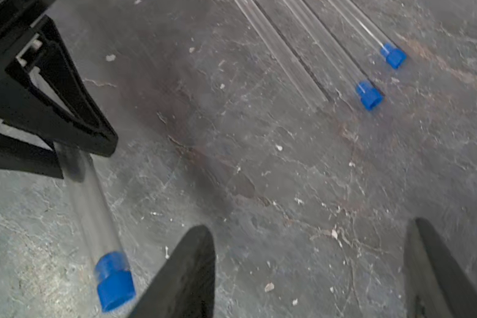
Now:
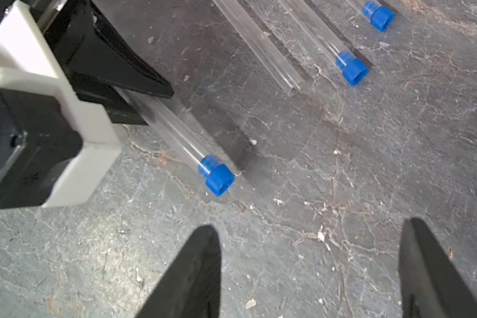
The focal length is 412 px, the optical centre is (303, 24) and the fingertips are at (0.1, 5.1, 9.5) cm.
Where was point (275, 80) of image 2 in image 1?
[302, 98]
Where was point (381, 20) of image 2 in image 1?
[395, 60]
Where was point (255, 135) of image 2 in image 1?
[280, 142]
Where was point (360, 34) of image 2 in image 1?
[376, 69]
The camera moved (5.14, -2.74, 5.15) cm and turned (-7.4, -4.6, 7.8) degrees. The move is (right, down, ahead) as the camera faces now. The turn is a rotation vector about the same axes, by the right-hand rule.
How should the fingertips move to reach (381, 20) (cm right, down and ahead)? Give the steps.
Same point in image 1: (395, 60)
Lens distortion: small
Without the rotation = (395, 60) rotated by (7.4, 4.6, -7.8) degrees = (431, -8)
Shift in x = 431 − 381 = 50 px
Pixels from centre = 431 − 303 = 128 px
Depth = (focal length × move right − pixels from centre × move ahead) ÷ shift = (412 × 5.14 − 128 × 5.15) ÷ 50 = (2117.68 − 659.2) ÷ 50 = 1458.48 ÷ 50 = 29.2 cm
Right of the camera = (x − centre x) × depth ÷ focal length = (381 − 303) × 29.2 ÷ 412 = 5.5 cm
Down from the camera = (y − centre y) × depth ÷ focal length = (20 − 24) × 29.2 ÷ 412 = -0.3 cm
From the fingertips = (right, down, depth) − fingertips = (5.5, -0.3, 29.2) − (0.1, 5.1, 9.5) = (5.4, -5.4, 19.7) cm
Between the fingers? no
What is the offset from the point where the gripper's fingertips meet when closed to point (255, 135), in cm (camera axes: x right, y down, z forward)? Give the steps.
Same point in image 1: (280, 142)
Lens distortion: small
Without the rotation = (280, 142) rotated by (7.4, 4.6, -7.8) degrees = (325, 86)
Shift in x = 325 − 255 = 70 px
Pixels from centre = 325 − 303 = 22 px
Depth = (focal length × move right − pixels from centre × move ahead) ÷ shift = (412 × 5.14 − 22 × 5.15) ÷ 70 = (2117.68 − 113.3) ÷ 70 = 2004.38 ÷ 70 = 28.6 cm
Right of the camera ≈ -3.4 cm
Down from the camera ≈ 7.3 cm
From the fingertips = (right, down, depth) − fingertips = (-3.4, 7.3, 28.6) − (0.1, 5.1, 9.5) = (-3.5, 2.2, 19.1) cm
Between the fingers? no
